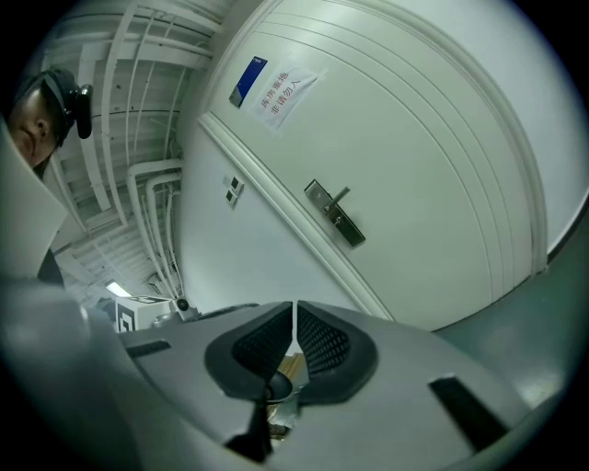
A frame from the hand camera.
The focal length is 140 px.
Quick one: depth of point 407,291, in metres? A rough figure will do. About 0.54 metres.
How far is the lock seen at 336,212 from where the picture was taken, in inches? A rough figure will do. About 22 inches.
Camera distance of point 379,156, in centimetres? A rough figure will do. About 41 centimetres.
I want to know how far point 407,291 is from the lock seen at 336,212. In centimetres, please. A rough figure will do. About 52 centimetres.
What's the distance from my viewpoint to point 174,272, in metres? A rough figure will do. About 2.46 metres.
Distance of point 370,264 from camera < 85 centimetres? Yep.
